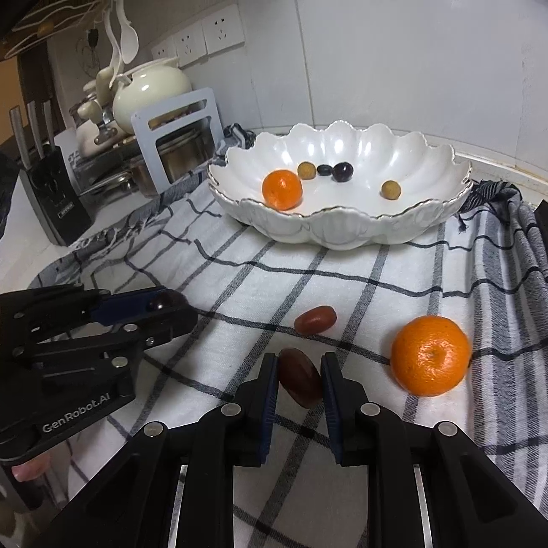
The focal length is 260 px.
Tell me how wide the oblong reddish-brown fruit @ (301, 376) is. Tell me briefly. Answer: roughly 1.8 centimeters
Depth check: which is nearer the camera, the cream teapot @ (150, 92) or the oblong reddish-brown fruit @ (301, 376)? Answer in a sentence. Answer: I'd say the oblong reddish-brown fruit.
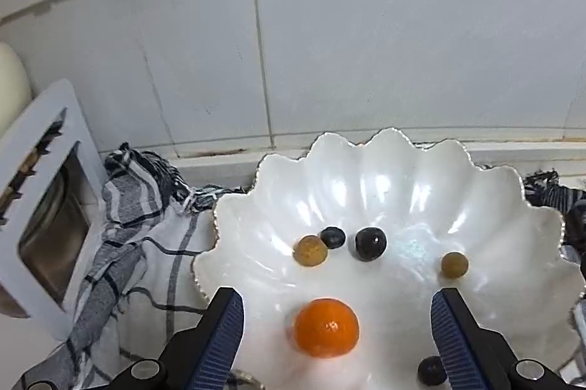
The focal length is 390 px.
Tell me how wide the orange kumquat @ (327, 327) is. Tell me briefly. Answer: roughly 4.8 centimeters
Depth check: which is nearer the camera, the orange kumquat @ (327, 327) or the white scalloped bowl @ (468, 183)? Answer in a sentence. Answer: I'd say the orange kumquat.
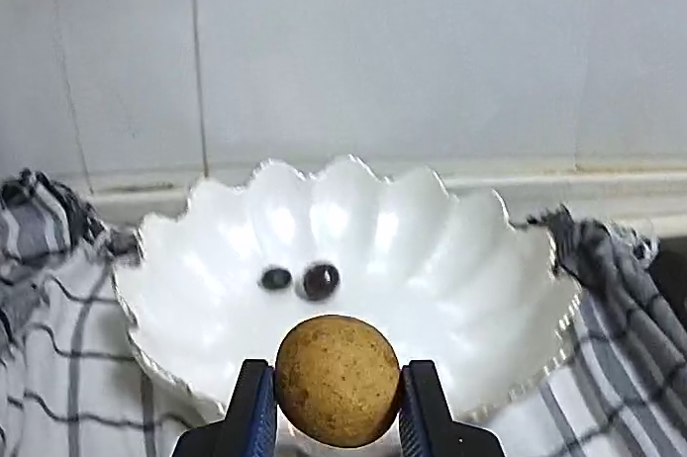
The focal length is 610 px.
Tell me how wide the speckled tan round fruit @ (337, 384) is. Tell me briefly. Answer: roughly 2.4 centimeters
